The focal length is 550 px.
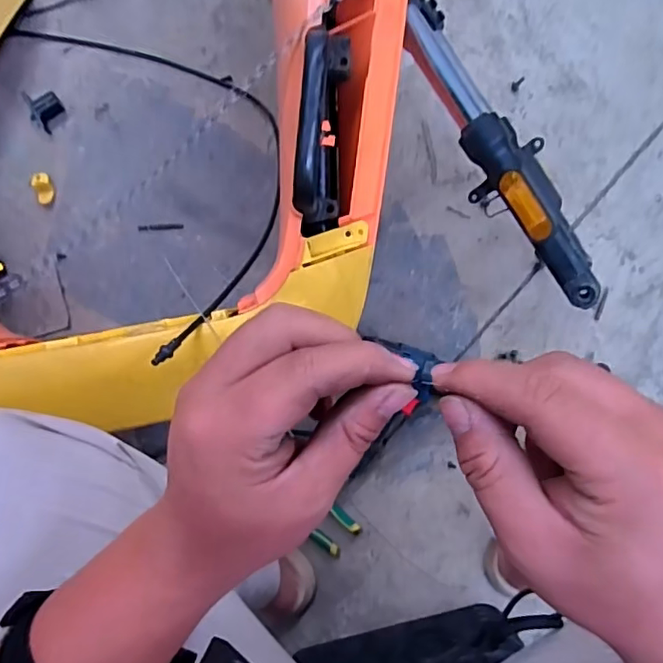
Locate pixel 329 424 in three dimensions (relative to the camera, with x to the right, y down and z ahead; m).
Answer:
(0.000, 0.039, 0.220)

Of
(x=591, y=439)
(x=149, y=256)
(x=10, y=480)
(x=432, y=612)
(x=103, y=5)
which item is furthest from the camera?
(x=103, y=5)

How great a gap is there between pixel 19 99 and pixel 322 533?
31.30 inches

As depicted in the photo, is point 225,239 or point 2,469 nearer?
point 2,469

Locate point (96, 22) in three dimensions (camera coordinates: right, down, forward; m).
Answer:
(-0.357, -0.466, 0.935)

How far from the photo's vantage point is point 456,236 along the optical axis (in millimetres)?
817

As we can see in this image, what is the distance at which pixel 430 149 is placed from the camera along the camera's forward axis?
2.780 feet

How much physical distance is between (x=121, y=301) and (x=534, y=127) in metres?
0.67

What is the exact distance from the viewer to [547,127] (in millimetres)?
837

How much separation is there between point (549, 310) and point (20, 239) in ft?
2.63

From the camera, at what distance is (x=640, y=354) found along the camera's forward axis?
2.560ft

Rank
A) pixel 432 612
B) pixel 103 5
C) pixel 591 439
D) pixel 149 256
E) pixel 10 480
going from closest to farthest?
pixel 591 439 → pixel 10 480 → pixel 432 612 → pixel 149 256 → pixel 103 5

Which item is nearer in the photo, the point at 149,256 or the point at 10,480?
the point at 10,480

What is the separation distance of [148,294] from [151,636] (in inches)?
26.36

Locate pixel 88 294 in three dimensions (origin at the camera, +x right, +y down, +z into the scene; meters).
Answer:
(-0.360, -0.048, 0.862)

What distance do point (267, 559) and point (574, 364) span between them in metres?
0.15

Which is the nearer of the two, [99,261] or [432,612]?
[432,612]

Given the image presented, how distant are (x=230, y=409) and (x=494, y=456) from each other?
9.9 cm

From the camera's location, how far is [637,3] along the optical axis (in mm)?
860

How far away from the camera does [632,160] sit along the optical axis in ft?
2.69

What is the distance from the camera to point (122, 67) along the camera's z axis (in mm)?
918

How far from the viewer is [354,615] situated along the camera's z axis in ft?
2.46

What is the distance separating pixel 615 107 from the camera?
2.743 feet
